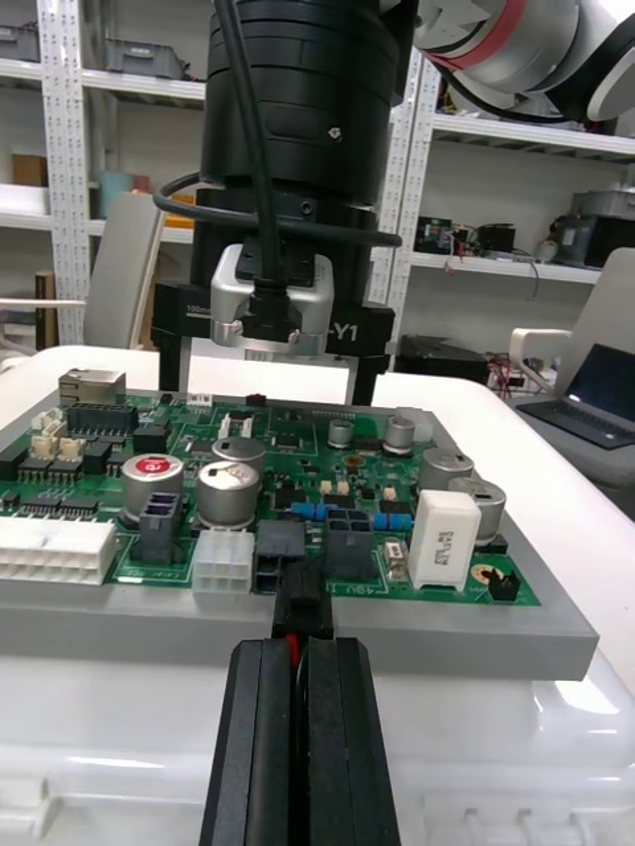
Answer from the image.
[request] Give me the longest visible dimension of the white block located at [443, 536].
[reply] 2.5 centimeters
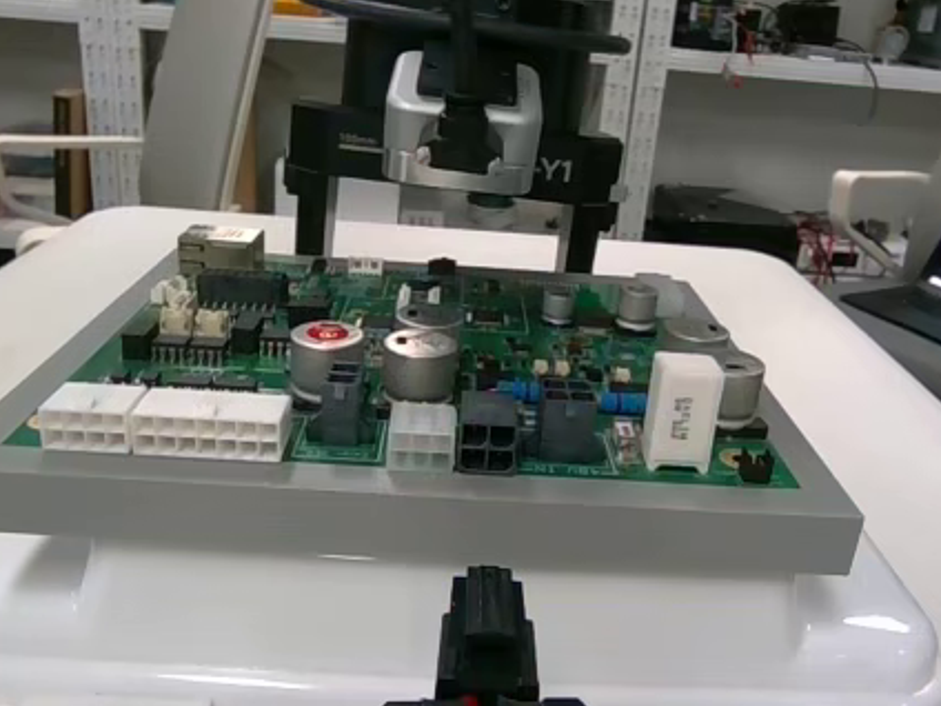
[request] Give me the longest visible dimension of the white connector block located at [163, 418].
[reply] 3.3 centimeters
